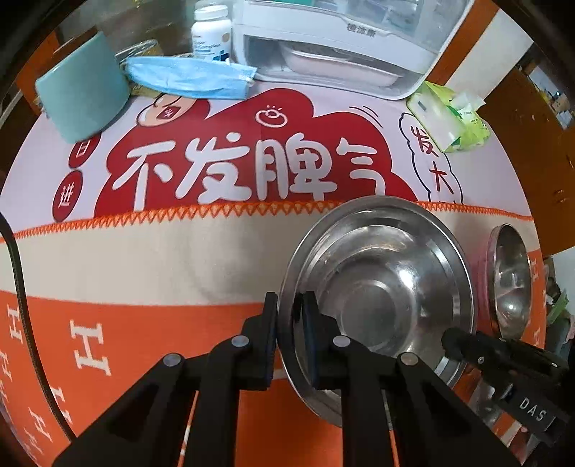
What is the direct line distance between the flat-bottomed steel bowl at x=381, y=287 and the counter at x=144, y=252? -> 7.4 inches
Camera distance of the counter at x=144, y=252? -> 5.8 inches
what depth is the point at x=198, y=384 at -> 2.6 inches
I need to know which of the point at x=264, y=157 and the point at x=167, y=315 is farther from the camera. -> The point at x=264, y=157
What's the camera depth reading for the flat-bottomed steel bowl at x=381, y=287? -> 6.2 inches
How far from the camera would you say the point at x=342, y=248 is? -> 5.6 inches
